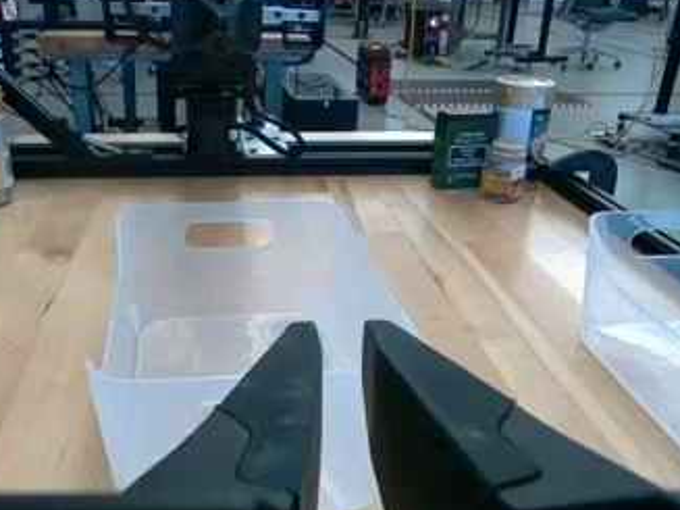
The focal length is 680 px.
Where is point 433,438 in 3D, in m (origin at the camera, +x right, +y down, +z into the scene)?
(0.010, 0.020, 0.074)

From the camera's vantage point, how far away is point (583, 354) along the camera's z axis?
442 mm

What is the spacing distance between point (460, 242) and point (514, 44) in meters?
5.399

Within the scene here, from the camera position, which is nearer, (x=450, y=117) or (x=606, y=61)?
(x=450, y=117)

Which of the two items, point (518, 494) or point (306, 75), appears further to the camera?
point (306, 75)

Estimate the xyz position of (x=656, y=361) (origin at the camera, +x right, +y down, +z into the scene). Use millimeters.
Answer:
(194, 65, 439)

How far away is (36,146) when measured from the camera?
70.6cm

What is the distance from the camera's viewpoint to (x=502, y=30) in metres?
5.285

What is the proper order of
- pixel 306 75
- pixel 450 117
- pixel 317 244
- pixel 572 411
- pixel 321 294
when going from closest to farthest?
pixel 572 411 < pixel 321 294 < pixel 317 244 < pixel 450 117 < pixel 306 75

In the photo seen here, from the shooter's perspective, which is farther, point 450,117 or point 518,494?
point 450,117

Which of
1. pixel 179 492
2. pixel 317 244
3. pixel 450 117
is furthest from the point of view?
pixel 450 117

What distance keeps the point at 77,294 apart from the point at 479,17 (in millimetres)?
5440

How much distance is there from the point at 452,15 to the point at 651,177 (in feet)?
7.193

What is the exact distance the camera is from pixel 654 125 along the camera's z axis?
424.9 cm

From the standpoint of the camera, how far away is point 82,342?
40.6 cm

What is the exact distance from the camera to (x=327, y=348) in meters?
0.426

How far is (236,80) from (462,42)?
5.068 metres

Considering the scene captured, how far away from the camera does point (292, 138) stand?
786mm

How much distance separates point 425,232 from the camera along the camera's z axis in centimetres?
61.6

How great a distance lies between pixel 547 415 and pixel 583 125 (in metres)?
4.412

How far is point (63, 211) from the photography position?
60.1 centimetres

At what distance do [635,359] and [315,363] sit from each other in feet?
1.314

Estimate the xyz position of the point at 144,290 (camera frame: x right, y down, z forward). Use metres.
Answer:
(-0.141, 0.025, 0.473)
